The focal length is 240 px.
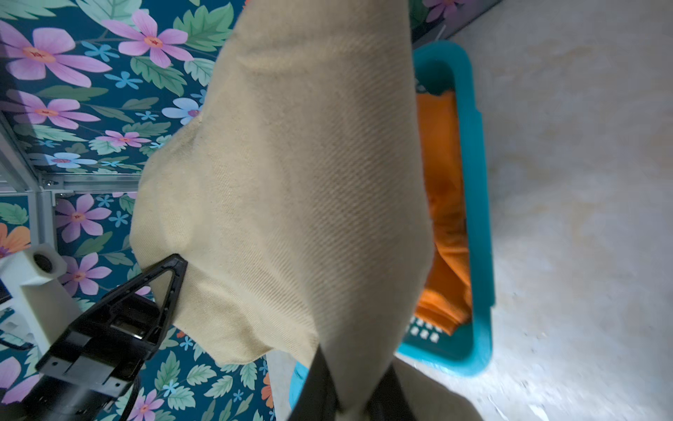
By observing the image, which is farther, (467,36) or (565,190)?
(467,36)

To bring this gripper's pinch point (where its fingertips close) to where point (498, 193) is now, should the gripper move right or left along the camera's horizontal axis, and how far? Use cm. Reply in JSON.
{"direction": "right", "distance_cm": 17.2}

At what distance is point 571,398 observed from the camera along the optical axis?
227 millimetres

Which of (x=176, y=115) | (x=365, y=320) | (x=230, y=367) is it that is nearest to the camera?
(x=365, y=320)

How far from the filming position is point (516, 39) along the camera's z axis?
0.24 metres

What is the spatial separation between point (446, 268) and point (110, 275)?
0.74 meters

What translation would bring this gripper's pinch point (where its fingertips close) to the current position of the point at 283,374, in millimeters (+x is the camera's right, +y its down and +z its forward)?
(-143, 339, 496)

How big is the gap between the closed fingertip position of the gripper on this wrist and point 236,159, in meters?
0.10

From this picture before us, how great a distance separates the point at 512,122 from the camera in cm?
24.6

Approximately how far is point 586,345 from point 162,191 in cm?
41.7

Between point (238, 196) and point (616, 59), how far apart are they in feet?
1.04

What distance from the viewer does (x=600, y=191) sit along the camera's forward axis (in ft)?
0.68

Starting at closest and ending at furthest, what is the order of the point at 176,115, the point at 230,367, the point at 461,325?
the point at 461,325 → the point at 176,115 → the point at 230,367

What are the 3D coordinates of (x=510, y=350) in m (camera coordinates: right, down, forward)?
(0.186, 0.145, 0.257)

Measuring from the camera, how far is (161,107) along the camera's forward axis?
36.2 centimetres

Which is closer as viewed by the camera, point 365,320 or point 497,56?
point 365,320

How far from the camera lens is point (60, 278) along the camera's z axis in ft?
1.66

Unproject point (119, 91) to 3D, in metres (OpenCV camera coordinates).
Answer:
(-0.296, -0.144, 0.314)

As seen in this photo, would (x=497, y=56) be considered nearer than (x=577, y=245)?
No

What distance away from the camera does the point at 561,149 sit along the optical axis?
8.71 inches

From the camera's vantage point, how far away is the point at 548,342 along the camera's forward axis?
235mm

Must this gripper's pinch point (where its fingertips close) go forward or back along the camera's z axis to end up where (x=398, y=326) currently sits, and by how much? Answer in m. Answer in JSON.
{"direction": "back", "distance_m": 0.028}

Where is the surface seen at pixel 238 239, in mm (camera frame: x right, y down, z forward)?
(-60, 17, 139)

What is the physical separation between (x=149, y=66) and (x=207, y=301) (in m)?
0.27

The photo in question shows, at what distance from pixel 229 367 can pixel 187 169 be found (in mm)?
712

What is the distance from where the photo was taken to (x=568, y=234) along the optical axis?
0.22 metres

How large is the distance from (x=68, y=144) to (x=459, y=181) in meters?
0.61
